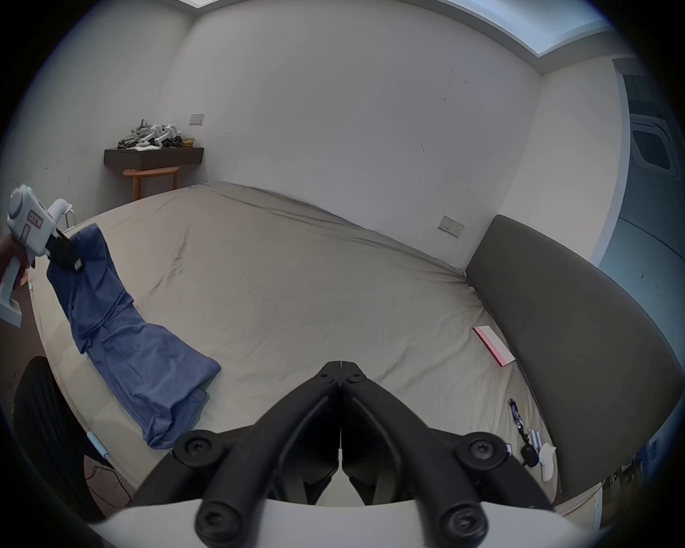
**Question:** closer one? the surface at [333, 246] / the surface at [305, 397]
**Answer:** the surface at [305, 397]

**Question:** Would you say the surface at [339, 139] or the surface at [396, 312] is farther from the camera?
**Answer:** the surface at [339, 139]

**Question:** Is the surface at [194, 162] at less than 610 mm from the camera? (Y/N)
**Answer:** N

